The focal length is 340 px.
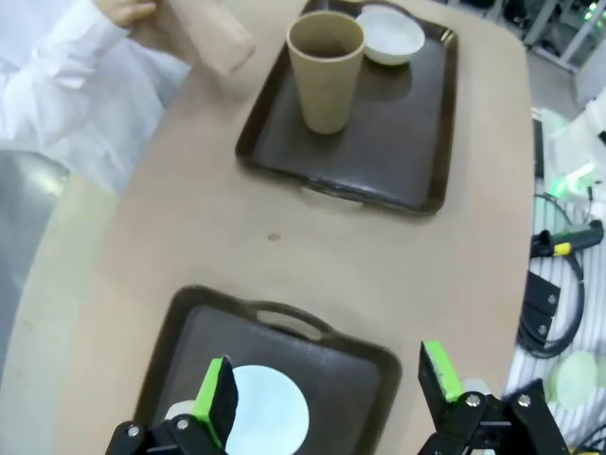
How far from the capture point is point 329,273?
1.402 ft

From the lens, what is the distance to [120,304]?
420mm

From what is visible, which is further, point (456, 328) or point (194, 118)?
point (194, 118)

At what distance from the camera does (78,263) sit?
136.6 cm

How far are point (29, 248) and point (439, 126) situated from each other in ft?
6.06

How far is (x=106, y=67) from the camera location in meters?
0.46

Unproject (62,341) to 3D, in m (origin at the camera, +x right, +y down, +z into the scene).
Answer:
(-1.117, 0.506, 1.266)

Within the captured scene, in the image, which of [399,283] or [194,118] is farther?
[194,118]

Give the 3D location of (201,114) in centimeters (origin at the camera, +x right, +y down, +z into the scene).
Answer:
(-15.8, -18.4, 50.0)

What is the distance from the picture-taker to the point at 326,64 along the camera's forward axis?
325mm

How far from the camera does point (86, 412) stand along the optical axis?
375 mm

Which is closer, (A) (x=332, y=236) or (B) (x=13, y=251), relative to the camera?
(A) (x=332, y=236)

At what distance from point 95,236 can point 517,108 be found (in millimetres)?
1632

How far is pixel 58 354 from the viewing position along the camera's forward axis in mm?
1247

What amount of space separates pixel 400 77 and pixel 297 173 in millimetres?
243

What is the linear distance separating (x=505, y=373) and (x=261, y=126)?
1.599 feet

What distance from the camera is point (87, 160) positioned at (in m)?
0.54
